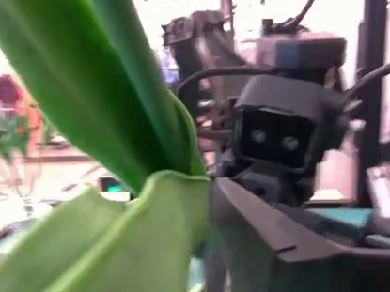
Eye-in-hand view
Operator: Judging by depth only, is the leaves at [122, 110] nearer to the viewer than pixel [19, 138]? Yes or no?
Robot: yes
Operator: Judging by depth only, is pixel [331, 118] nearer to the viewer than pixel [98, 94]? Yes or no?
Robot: no
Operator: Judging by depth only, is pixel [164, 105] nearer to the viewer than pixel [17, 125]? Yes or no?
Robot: yes
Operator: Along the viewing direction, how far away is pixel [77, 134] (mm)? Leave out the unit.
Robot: 120
